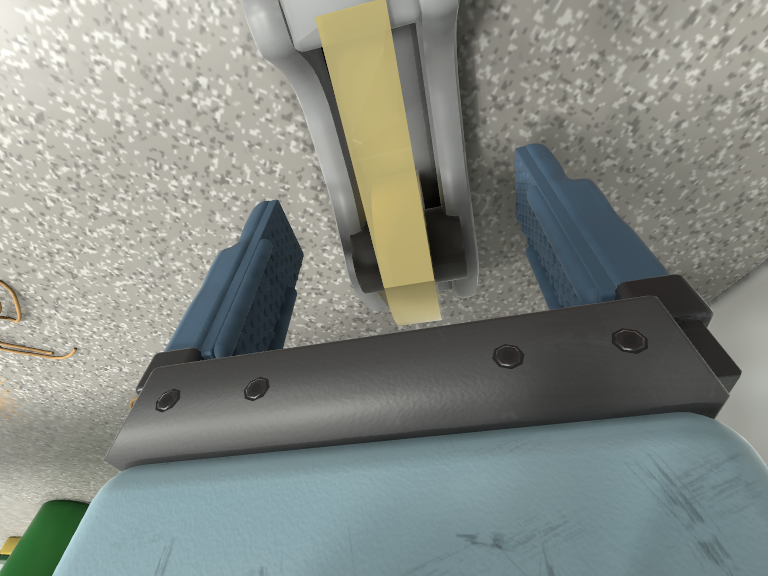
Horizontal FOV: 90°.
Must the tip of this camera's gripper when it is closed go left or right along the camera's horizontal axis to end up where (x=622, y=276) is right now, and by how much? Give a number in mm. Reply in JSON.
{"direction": "right", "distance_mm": 44}

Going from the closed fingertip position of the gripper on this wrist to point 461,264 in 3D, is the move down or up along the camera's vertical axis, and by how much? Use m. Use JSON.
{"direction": "down", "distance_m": 0.022}

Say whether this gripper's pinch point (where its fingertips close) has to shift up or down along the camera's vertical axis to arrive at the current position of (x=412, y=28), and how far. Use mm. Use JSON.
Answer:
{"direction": "up", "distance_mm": 57}

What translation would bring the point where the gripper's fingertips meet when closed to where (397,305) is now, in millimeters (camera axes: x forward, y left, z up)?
(1, 0, -39)

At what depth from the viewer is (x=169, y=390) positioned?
73 millimetres

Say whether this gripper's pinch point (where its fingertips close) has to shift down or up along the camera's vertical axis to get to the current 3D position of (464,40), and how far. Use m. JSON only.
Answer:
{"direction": "up", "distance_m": 0.066}

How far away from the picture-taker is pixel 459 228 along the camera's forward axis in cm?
15.4

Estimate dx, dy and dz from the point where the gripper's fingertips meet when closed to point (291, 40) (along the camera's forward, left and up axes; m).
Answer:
(-0.043, 0.031, 0.037)

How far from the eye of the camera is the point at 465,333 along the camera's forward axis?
0.217 feet

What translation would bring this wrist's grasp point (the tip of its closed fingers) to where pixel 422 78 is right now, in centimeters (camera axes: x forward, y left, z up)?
(-0.8, -0.9, 4.6)

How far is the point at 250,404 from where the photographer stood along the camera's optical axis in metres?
0.066

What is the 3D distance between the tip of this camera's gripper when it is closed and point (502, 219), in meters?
0.082

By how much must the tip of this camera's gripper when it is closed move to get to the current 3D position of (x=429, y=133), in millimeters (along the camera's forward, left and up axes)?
(6, -13, 31)

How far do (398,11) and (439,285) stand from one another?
13.3 cm

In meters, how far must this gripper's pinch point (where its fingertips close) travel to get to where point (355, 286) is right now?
0.043

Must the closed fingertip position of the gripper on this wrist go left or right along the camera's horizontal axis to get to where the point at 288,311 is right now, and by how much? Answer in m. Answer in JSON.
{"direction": "left", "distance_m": 0.039}

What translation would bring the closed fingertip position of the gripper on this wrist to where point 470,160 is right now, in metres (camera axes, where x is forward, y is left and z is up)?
(0.036, -0.036, 0.030)

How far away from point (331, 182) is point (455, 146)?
51 mm

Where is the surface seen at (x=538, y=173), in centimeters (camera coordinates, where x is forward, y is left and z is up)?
(11.8, -4.7, 3.5)

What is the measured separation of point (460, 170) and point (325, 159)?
0.053 meters
